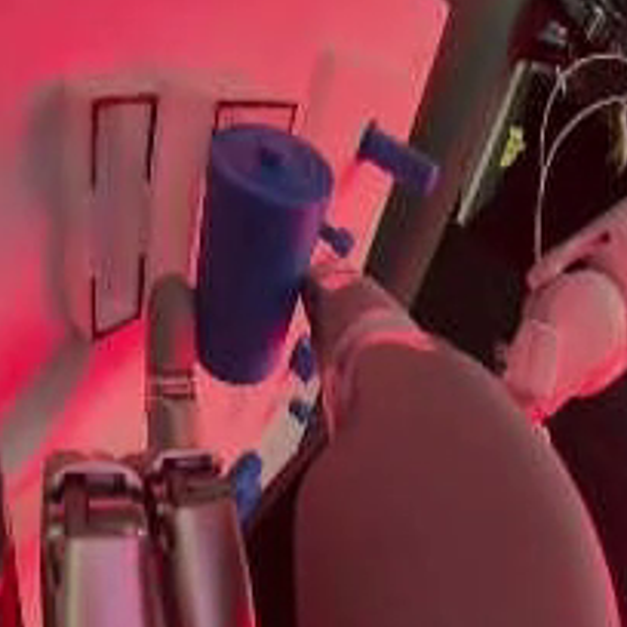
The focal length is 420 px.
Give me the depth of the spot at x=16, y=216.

8.4 centimetres.

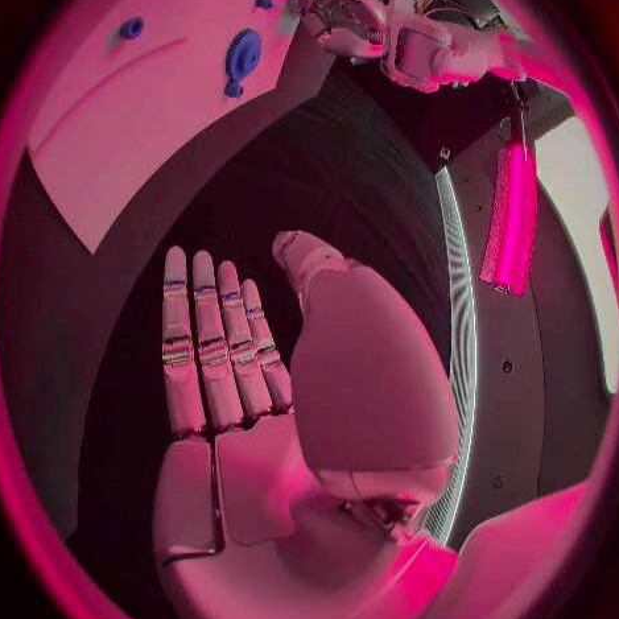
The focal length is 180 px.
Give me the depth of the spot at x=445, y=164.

196.7 centimetres.

